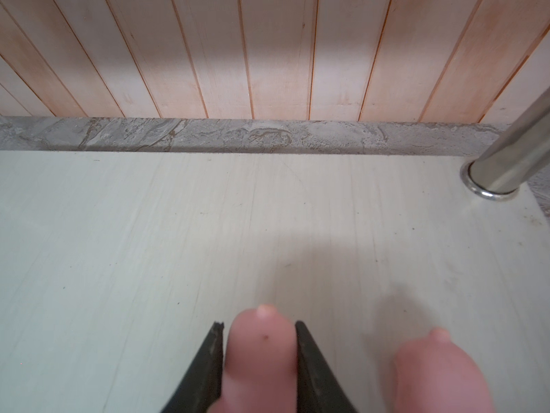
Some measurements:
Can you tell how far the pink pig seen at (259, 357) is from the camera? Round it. 0.07 m
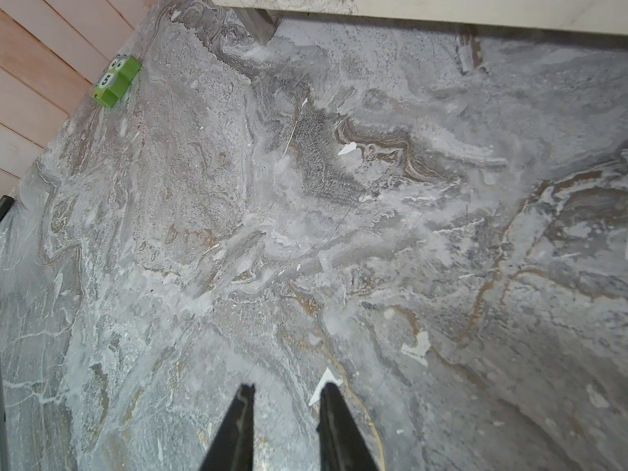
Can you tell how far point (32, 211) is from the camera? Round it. 0.42 m
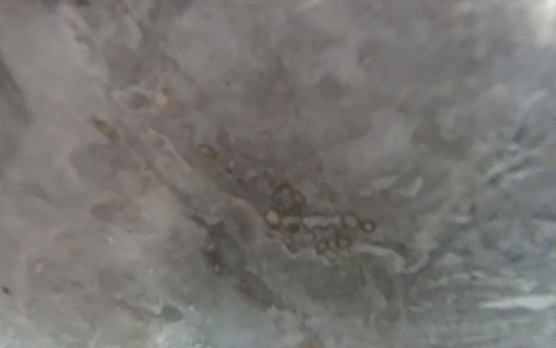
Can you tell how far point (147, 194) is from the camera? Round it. 0.07 m
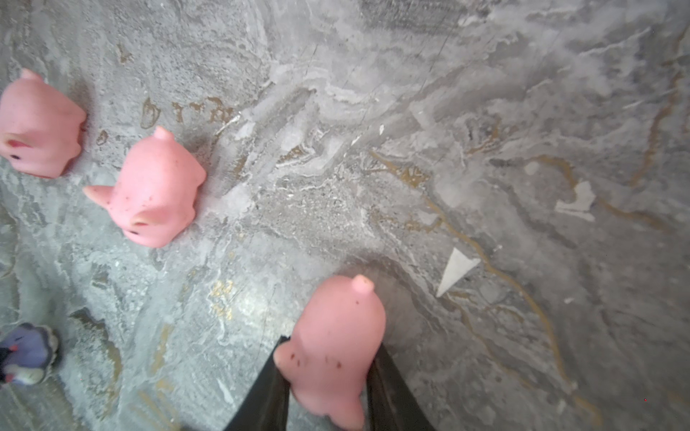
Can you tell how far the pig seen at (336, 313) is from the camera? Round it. 0.08 m
